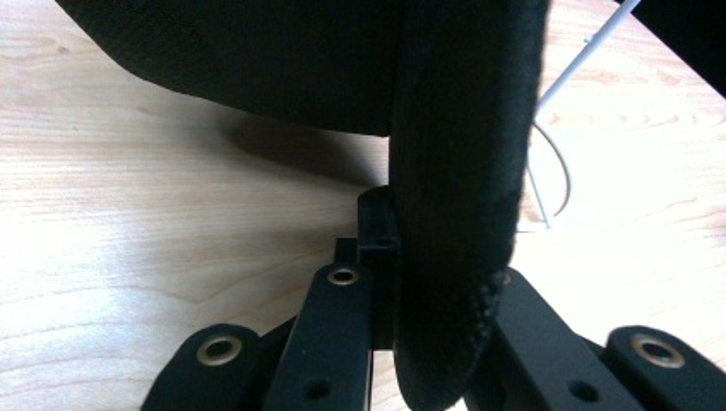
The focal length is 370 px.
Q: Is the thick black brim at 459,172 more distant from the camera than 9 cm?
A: no
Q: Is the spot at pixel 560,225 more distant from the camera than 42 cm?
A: no
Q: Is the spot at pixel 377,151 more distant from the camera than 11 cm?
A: yes
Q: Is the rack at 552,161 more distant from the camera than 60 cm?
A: no
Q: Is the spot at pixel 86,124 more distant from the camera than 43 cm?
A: no
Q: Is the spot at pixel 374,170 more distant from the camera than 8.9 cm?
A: yes
